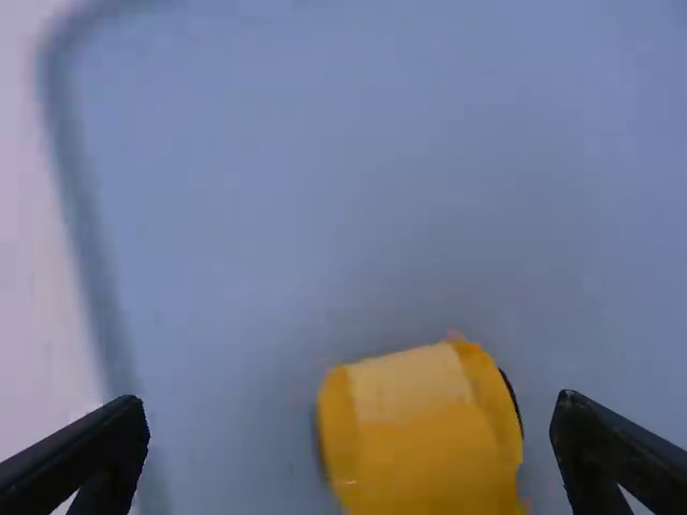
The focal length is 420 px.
Out of the surface at <132, 340> and the surface at <384, 380>, which is closer in?
surface at <384, 380>

Nearer to camera: the surface at <663, 459>, or the surface at <73, 30>?
surface at <663, 459>

Quick one: depth of the surface at <218, 177>? [millimeters] Number only.
165

How far does the camera sit from the surface at <120, 230>? [millimeters] Number only.
163

How far into the scene is the surface at <610, 449>, counting from the camera? [millimeters] Number only.
74

how far away is the surface at <384, 380> from the surface at <73, 30>
[millimeters] Number only.
192

